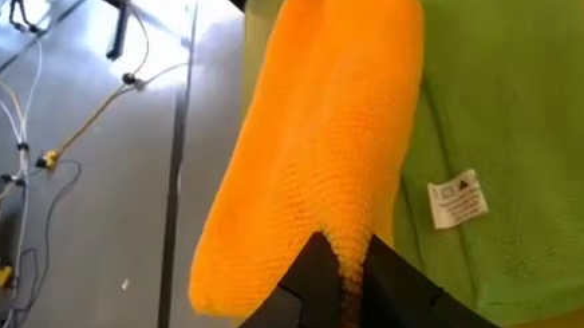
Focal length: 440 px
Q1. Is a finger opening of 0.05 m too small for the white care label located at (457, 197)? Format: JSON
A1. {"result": false}

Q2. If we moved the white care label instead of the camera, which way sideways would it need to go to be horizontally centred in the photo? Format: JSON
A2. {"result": "left"}

